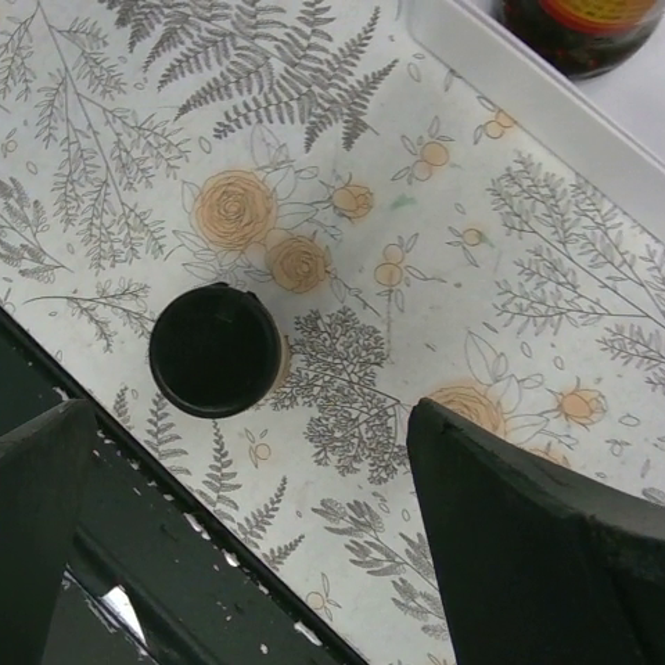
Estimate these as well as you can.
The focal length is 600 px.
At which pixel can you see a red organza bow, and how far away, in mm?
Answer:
Not in the image
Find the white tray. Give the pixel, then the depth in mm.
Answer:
<614, 139>, 237 mm
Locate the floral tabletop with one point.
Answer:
<74, 83>
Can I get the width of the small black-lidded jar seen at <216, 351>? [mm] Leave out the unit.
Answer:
41
